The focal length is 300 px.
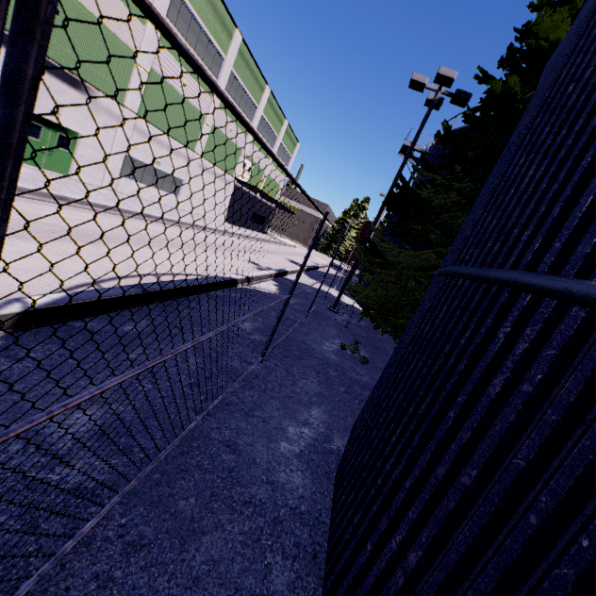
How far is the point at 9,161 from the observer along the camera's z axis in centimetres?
77

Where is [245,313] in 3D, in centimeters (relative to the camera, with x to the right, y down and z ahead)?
(-148, 44, 853)

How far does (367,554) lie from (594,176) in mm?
2813

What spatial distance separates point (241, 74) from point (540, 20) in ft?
83.2

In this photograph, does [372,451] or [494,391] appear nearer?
[494,391]

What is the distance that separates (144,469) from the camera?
9.17 feet

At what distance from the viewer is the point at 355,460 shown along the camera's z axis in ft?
11.1

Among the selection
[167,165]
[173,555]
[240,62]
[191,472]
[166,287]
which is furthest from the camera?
[240,62]

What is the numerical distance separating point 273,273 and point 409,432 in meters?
14.0

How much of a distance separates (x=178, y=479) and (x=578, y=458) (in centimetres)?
311

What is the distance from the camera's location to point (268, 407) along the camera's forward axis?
4.71 m

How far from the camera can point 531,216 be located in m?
2.11

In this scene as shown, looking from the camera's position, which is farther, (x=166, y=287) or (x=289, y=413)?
(x=166, y=287)

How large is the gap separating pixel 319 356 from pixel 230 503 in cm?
494

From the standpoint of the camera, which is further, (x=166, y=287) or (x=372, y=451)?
(x=166, y=287)

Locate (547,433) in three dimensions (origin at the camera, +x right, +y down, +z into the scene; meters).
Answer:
(1.09, 0.59, 1.31)

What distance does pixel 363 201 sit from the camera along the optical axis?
73.2m

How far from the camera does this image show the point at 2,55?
12.7m

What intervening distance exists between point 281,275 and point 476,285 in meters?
15.7

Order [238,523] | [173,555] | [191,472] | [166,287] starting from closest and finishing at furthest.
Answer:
1. [173,555]
2. [238,523]
3. [191,472]
4. [166,287]

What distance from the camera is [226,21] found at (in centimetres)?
2306

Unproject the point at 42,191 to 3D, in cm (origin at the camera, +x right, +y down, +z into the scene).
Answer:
(-935, -389, 1112)

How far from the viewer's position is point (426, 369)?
8.65 ft
